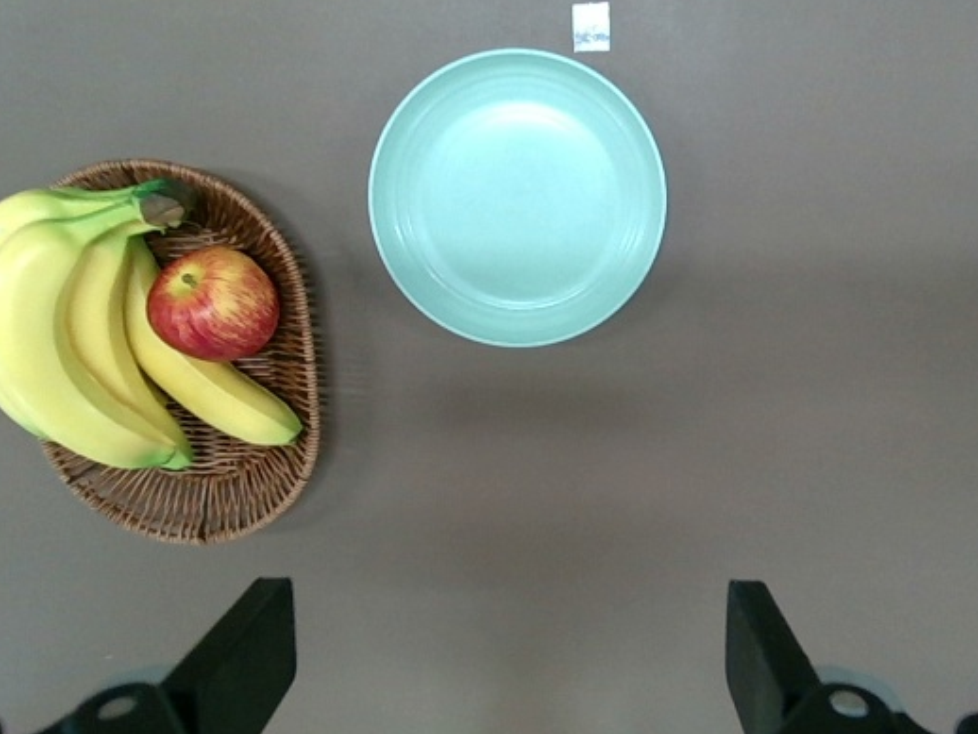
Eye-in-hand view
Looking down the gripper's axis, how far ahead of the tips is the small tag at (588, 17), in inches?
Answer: approx. 13.3 in
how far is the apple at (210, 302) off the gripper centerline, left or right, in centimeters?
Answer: 20.6 cm to the left
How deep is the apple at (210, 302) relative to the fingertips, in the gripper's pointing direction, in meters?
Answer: approx. 0.291 m
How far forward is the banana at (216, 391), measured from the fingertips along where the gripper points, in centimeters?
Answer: approx. 32.7 cm
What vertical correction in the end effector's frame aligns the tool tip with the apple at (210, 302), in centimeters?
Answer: 4.7 cm up
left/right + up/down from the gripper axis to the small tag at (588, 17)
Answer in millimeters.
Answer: 29 mm to the right and 232 mm up
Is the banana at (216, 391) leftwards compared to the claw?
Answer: yes
